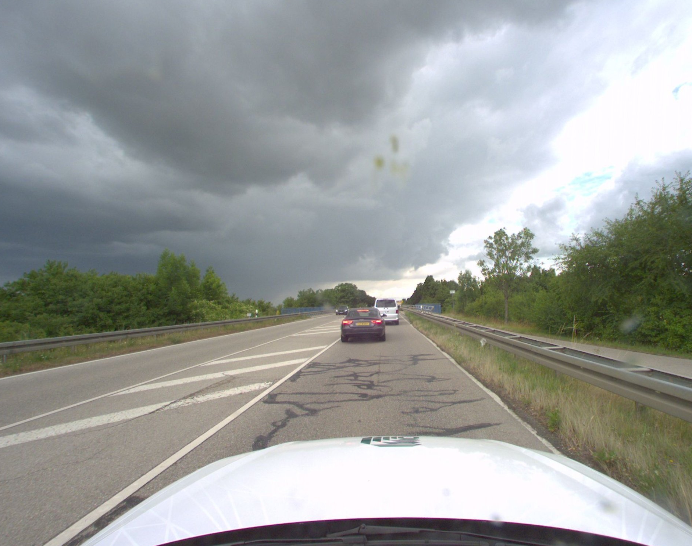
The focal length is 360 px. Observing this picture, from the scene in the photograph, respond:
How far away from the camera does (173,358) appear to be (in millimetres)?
11455

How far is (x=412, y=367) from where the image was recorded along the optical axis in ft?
27.6

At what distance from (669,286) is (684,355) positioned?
2509 millimetres

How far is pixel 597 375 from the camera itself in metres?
3.96

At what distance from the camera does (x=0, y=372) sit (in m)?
9.26

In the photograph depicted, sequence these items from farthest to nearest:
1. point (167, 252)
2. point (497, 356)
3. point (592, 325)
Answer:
point (167, 252) → point (592, 325) → point (497, 356)

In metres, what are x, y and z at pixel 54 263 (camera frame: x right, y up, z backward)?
(-16.40, 0.42, -22.50)

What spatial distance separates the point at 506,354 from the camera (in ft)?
24.8

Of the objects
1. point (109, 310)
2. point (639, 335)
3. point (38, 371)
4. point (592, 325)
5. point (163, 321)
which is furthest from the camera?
point (163, 321)

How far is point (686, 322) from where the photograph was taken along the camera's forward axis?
890cm

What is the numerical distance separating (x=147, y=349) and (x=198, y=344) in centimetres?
182

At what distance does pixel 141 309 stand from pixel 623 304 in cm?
2413

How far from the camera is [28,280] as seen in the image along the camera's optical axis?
2155 centimetres

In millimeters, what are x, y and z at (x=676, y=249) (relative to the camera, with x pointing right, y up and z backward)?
(8821, 637, -8657)

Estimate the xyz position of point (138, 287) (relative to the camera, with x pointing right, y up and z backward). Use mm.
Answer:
(-11853, -939, -22199)

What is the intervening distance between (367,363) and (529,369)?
407cm

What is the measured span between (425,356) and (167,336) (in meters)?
12.7

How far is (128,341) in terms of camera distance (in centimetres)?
1460

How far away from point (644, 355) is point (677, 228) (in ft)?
10.9

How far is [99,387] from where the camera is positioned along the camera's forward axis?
748cm

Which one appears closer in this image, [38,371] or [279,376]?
[279,376]

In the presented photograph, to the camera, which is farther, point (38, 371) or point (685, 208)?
point (38, 371)

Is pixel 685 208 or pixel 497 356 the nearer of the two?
pixel 497 356
